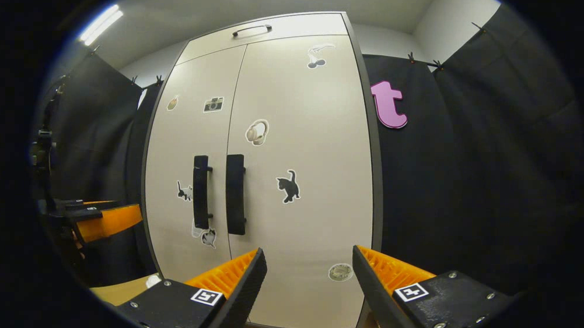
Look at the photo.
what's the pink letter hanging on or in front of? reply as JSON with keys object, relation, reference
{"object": "pink letter t", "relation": "on", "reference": "black curtain"}
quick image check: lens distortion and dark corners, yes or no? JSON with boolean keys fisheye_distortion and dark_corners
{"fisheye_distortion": true, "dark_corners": true}
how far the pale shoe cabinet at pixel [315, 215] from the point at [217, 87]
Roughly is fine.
347 mm
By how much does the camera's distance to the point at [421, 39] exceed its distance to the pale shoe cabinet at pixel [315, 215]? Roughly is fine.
852 mm
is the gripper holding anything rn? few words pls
No, nothing held
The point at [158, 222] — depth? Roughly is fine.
323 mm
